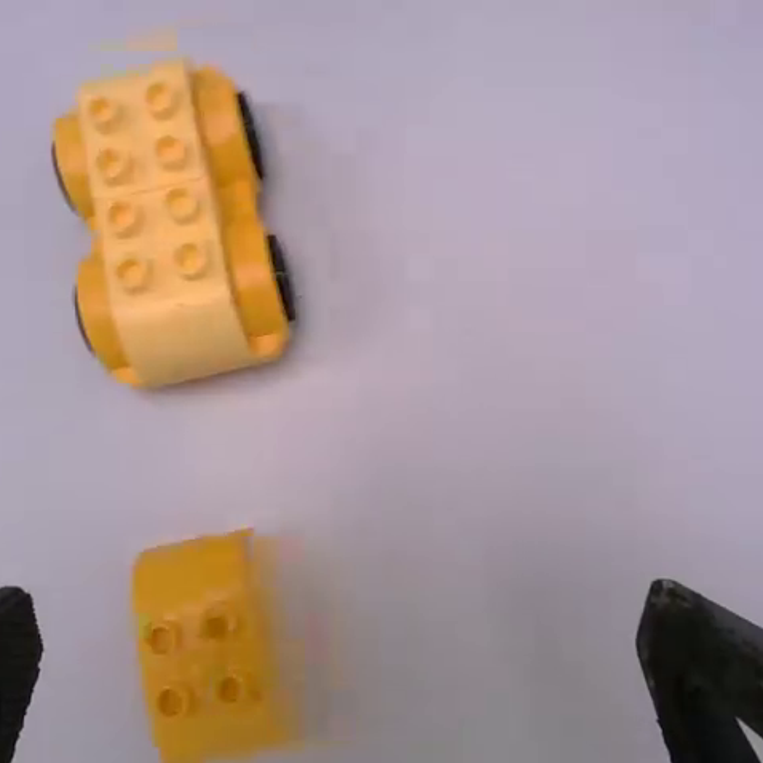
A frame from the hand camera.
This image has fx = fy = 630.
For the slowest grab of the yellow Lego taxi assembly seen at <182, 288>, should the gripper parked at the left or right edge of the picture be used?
right
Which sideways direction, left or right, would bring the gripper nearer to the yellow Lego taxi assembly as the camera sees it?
left
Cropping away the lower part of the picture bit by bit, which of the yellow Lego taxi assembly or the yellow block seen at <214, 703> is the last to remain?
the yellow Lego taxi assembly
